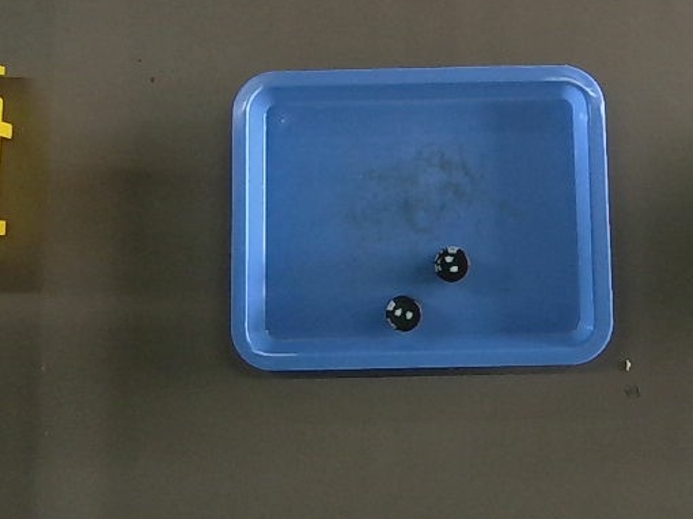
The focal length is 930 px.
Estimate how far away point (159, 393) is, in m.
0.84
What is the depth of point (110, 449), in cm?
82.8
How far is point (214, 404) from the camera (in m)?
0.84
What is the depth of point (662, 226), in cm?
84.8
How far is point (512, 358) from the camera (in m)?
0.82
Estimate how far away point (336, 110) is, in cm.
85.8
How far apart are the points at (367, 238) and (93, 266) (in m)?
0.25
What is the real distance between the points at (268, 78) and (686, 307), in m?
0.43
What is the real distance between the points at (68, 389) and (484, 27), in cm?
49.8
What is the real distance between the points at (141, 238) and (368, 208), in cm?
20.9
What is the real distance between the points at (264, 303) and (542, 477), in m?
0.29
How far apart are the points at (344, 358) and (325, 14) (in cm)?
31.7
